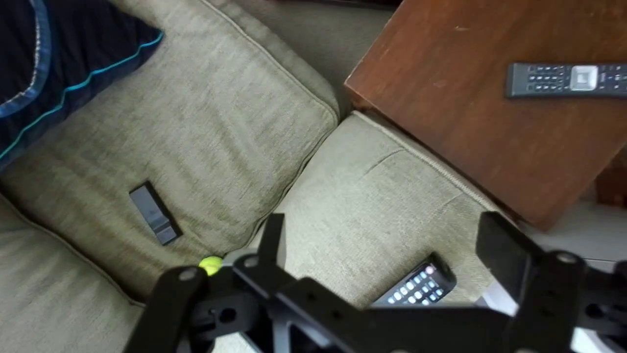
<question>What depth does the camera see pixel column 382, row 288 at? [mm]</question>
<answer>About 454 millimeters.</answer>
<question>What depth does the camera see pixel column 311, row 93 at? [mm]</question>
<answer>About 704 millimeters.</answer>
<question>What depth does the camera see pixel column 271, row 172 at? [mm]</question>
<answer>About 726 millimeters.</answer>
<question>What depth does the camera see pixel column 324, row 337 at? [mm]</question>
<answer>About 79 millimeters.</answer>
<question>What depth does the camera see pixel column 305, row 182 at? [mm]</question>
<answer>About 601 millimeters.</answer>
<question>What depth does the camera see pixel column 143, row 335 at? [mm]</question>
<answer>About 85 millimeters.</answer>
